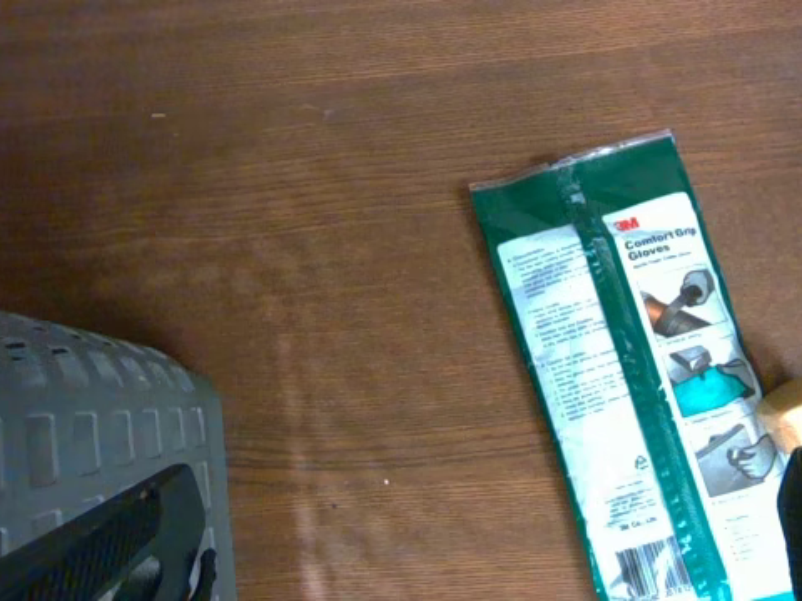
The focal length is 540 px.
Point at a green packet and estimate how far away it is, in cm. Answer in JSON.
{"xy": [612, 284], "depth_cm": 33.6}
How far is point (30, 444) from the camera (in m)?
0.189
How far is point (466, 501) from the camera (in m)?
0.340
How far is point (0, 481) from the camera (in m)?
0.173
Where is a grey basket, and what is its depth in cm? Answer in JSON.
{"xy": [77, 409], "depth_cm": 21.5}
